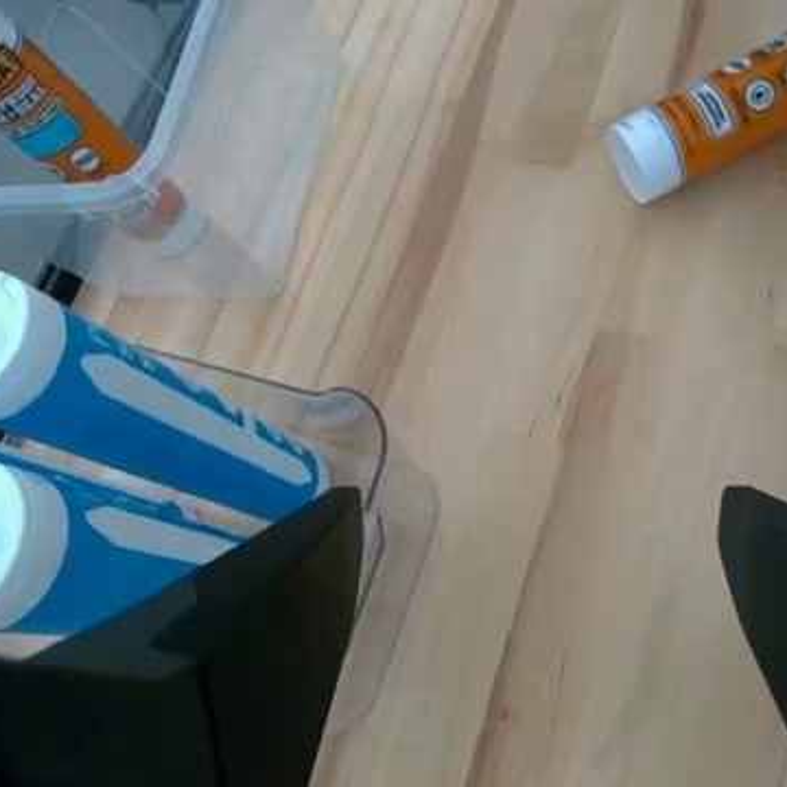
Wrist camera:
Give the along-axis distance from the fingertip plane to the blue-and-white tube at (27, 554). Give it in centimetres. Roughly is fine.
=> 7 centimetres
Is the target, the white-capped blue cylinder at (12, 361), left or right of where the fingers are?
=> left
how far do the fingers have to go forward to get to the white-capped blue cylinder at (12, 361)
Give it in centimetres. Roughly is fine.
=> 11 centimetres
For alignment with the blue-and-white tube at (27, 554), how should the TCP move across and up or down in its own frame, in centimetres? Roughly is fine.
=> left 14 centimetres; down 5 centimetres
